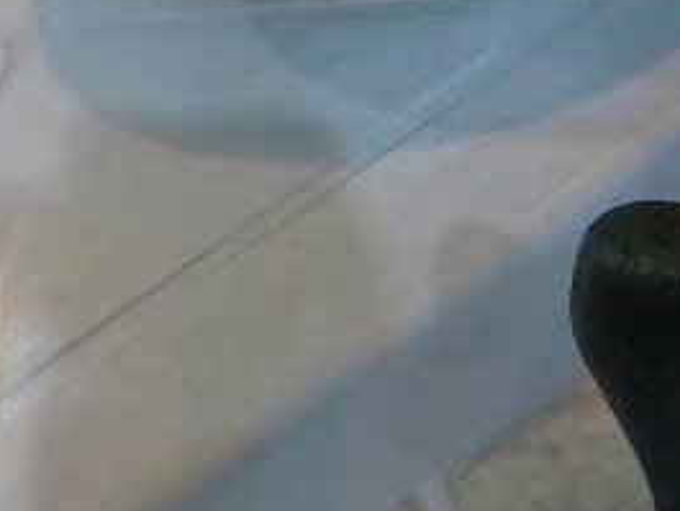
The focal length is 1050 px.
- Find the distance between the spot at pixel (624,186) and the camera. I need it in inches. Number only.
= 6.7
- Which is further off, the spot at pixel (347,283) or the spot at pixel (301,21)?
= spot at pixel (301,21)
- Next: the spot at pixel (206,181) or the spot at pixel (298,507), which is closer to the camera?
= spot at pixel (298,507)
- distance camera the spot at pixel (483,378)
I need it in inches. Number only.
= 6.8
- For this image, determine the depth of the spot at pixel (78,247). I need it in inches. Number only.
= 7.3
